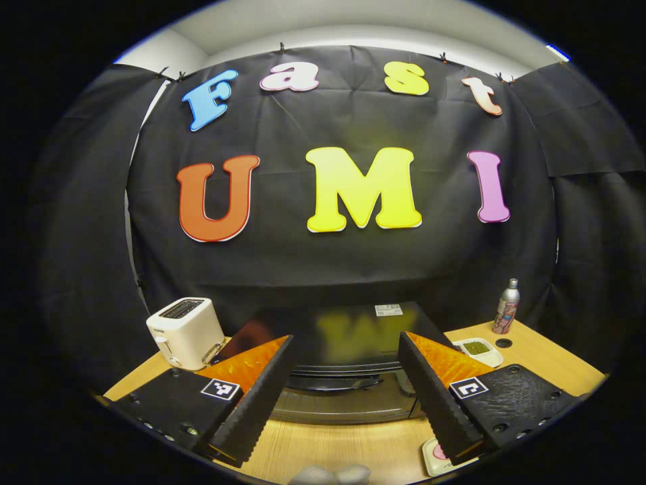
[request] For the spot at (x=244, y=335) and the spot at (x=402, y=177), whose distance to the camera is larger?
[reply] The spot at (x=402, y=177) lies farther out.
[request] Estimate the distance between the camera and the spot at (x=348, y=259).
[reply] The camera is 55.7 cm from the spot at (x=348, y=259).
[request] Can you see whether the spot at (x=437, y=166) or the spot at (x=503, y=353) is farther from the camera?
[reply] I think the spot at (x=437, y=166).
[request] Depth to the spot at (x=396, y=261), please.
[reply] The spot at (x=396, y=261) sits about 55.2 cm away.
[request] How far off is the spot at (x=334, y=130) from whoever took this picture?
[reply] The camera is 56.2 cm from the spot at (x=334, y=130).
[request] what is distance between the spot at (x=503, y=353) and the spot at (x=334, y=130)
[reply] Estimated: 82.0 cm.
